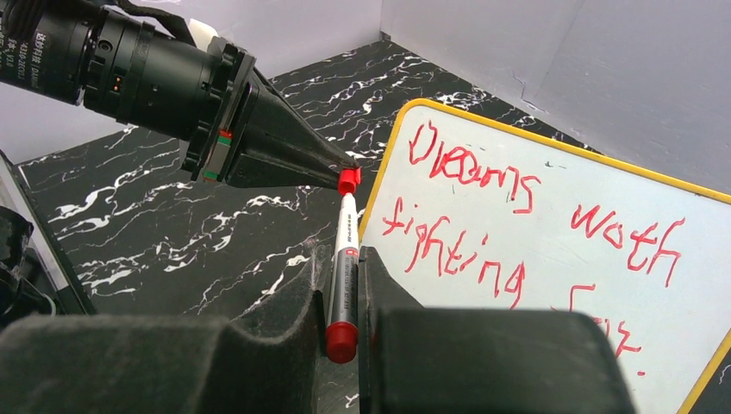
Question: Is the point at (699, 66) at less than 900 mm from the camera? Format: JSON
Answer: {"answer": true}

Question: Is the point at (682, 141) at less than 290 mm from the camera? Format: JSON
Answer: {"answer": false}

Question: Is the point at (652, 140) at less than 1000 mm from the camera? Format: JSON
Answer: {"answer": true}

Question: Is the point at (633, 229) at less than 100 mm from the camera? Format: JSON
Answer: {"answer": false}

